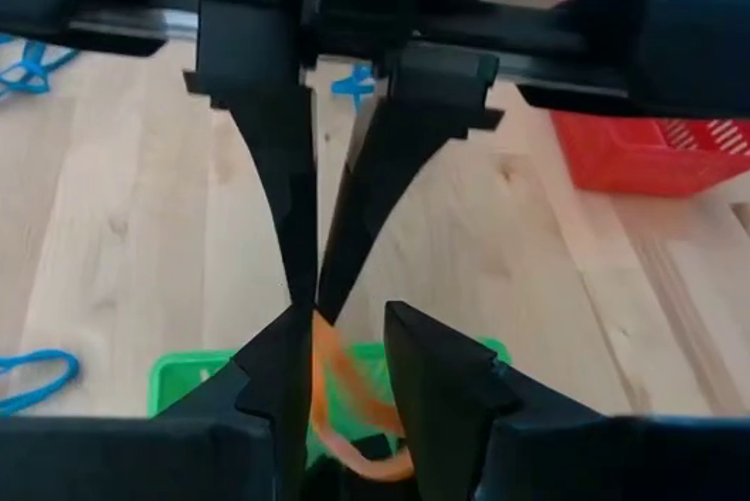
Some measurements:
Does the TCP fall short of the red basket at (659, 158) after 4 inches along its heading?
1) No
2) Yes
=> 2
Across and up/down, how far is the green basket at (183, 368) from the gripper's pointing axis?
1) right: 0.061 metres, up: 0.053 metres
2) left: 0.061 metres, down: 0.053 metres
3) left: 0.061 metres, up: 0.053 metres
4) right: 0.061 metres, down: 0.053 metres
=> 2
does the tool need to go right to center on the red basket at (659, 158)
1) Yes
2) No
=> 1
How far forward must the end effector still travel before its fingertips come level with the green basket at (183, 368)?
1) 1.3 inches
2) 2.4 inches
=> 2
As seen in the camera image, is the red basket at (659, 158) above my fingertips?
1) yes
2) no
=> 1
